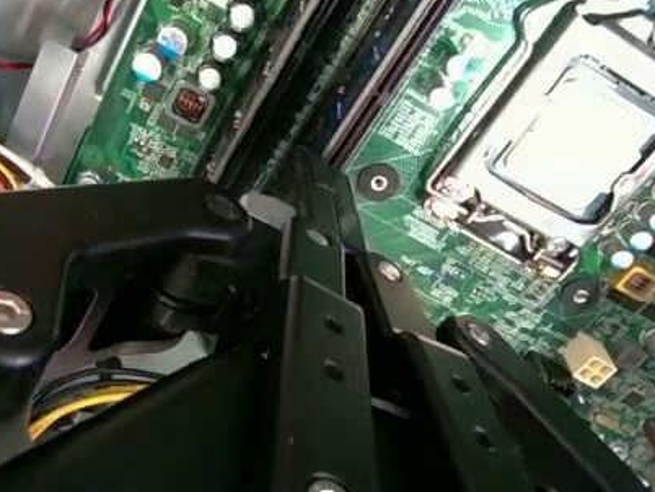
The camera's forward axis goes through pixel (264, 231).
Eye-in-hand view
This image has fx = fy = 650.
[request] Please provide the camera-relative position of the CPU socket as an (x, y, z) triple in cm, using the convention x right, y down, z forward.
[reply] (8.5, -3.5, 16.6)
